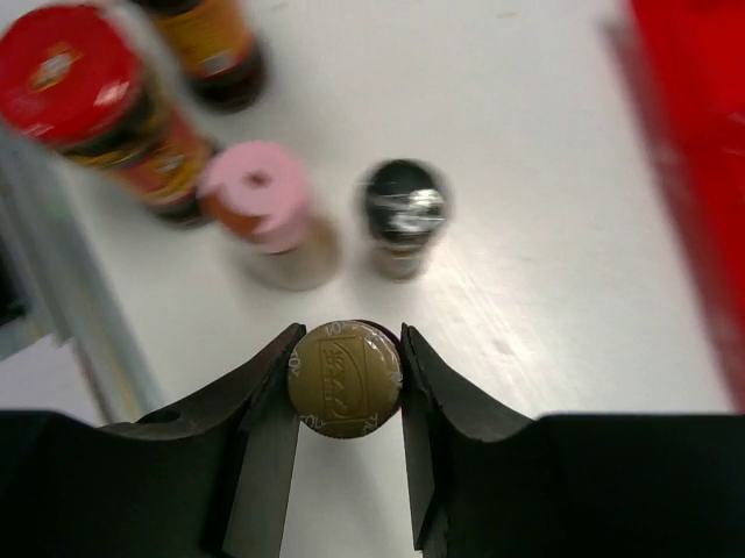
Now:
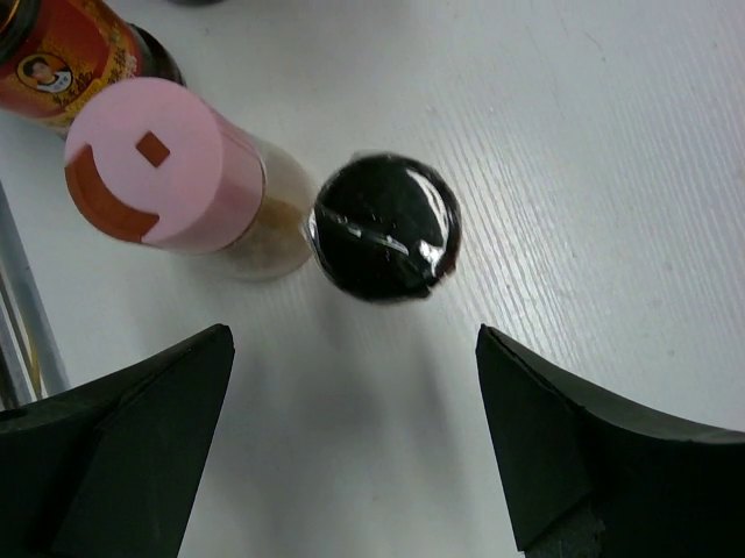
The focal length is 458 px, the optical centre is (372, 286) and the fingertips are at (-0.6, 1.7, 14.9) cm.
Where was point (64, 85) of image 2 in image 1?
[170, 167]
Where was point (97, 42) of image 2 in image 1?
[189, 138]
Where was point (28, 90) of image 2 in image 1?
[148, 172]
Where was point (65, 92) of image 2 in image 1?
[168, 173]
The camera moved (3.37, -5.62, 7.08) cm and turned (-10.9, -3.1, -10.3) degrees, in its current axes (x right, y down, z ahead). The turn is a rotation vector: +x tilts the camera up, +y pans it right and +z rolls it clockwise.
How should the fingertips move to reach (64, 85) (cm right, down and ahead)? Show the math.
Match in image 1: (170, 167)
Lens distortion: small
Corrected for the turn = (170, 167) rotated by (10.9, 3.1, 10.3) degrees = (218, 37)
Disparity in x = 218 - 64 = 154 px
Pixels from centre = 218 - 372 = -154 px
Depth = (focal length · move right - pixels from centre · move ahead) / disparity = (458 · 3.37 - (-154) · 7.08) / 154 = (1543.46 - (-1090.32)) / 154 = 2633.78 / 154 = 17.1 cm
Right of the camera ≈ -11.7 cm
Down from the camera ≈ -7.6 cm
Offset = (right, down, depth) - fingertips = (-11.7, -7.6, 17.1) - (-0.6, 1.7, 14.9) = (-11.1, -9.3, 2.2) cm
Between the fingers? no
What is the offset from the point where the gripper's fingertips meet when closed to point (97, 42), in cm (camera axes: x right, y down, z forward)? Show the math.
Match in image 1: (189, 138)
Lens distortion: small
Corrected for the turn = (189, 138) rotated by (10.9, 3.1, 10.3) degrees = (241, 7)
Disparity in x = 241 - 97 = 144 px
Pixels from centre = 241 - 372 = -131 px
Depth = (focal length · move right - pixels from centre · move ahead) / disparity = (458 · 3.37 - (-131) · 7.08) / 144 = (1543.46 - (-927.48)) / 144 = 2470.94 / 144 = 17.2 cm
Right of the camera ≈ -10.5 cm
Down from the camera ≈ -9.3 cm
Offset = (right, down, depth) - fingertips = (-10.5, -9.3, 17.2) - (-0.6, 1.7, 14.9) = (-9.9, -11.0, 2.3) cm
Between the fingers? no
